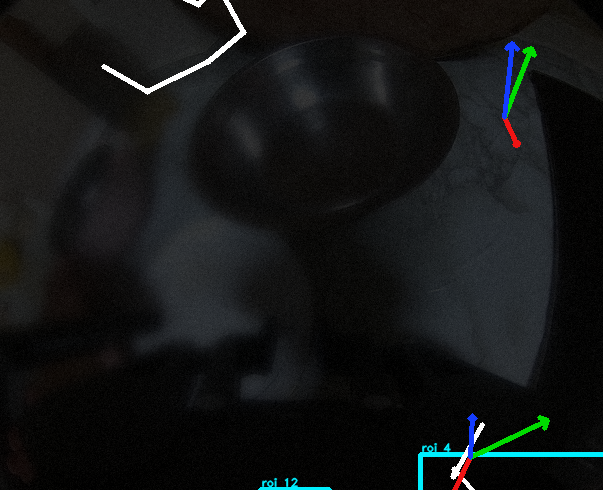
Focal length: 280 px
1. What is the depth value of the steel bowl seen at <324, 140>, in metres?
0.21
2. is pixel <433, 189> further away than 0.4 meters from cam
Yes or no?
No.
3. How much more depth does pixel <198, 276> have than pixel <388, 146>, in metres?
0.03
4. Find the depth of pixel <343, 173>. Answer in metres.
0.19
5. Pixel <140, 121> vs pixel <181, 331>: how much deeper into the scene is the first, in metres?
0.12
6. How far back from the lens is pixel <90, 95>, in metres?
0.25
